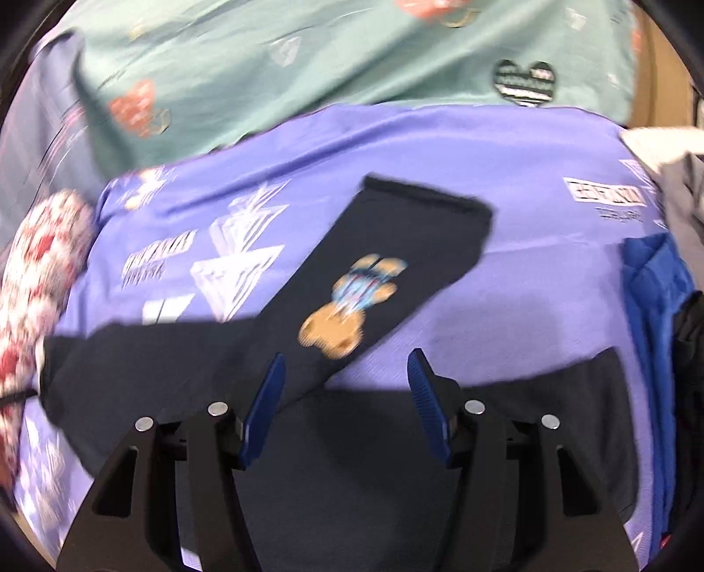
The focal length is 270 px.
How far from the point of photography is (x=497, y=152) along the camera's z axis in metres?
0.26

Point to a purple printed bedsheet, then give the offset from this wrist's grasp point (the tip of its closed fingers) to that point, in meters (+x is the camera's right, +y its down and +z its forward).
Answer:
(528,282), offset (0.133, -0.041, 0.037)

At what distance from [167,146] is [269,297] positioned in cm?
50.3

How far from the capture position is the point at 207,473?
0.05 m

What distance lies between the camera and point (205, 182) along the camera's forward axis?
0.37m

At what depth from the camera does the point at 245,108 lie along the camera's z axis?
0.38m

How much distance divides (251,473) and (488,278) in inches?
8.08

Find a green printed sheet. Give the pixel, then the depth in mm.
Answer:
(308,66), 328 mm

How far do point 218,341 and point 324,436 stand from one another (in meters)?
0.12

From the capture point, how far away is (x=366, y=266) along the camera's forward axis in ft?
0.67

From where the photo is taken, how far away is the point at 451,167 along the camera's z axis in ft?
0.86

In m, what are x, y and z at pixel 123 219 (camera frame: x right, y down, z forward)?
(-0.448, -0.138, 0.388)

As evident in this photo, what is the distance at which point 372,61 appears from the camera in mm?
320

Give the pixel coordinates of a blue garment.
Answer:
(651,308)

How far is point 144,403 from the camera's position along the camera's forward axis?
0.17 metres

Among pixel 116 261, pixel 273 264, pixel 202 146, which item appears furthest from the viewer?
pixel 202 146

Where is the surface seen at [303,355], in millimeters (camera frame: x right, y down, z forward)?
(-29, 44, 173)

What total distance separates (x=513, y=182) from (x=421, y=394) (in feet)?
0.84

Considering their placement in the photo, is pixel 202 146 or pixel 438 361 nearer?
pixel 438 361

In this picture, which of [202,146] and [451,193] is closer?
[451,193]
